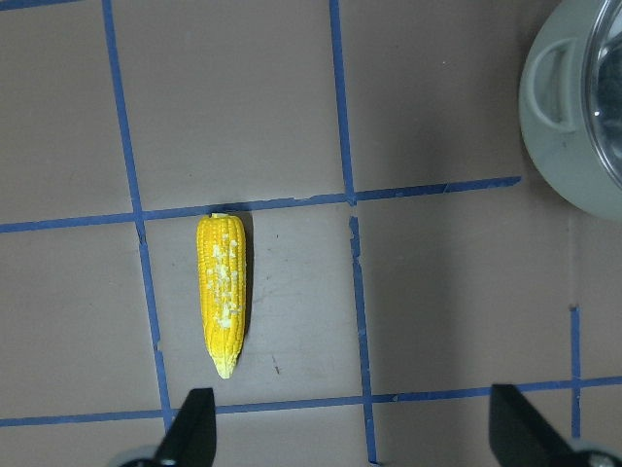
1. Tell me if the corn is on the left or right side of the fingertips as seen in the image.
Left
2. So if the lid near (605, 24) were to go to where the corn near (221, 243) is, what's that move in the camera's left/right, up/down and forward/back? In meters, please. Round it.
0.31 m to the left, 0.17 m down and 0.12 m forward
